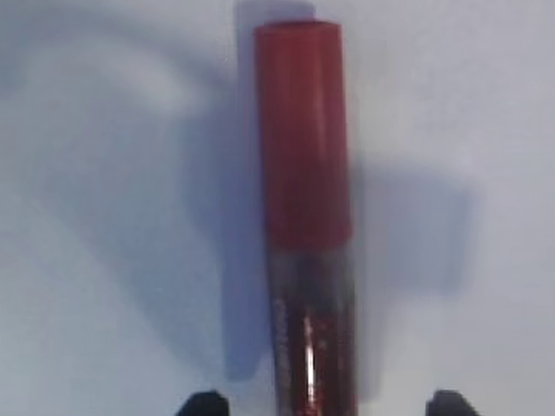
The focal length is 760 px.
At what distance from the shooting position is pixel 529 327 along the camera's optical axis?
5.33 inches

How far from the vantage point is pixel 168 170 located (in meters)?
0.12

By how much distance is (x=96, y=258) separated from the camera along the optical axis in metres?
0.12

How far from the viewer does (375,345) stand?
0.13 metres

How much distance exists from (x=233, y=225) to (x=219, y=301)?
1.4cm

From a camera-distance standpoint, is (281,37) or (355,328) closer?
(281,37)

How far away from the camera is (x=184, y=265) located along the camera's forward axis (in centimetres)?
12.3

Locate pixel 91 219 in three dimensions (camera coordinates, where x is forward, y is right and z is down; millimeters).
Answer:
(119, -29, 2)

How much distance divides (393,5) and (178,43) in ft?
0.10

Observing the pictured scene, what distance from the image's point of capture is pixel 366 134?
4.70 inches

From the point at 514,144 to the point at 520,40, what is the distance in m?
0.02

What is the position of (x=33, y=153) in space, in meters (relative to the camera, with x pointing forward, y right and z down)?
(0.114, -0.036, -0.008)

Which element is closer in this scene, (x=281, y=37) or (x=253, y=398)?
(x=281, y=37)

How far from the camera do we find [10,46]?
109 mm

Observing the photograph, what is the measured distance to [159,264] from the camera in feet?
0.40

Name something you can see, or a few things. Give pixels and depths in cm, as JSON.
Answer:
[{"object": "red glitter glue tube", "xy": [313, 364], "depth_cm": 12.0}]

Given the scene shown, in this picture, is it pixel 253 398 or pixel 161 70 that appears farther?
pixel 253 398

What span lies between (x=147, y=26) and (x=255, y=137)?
0.073ft
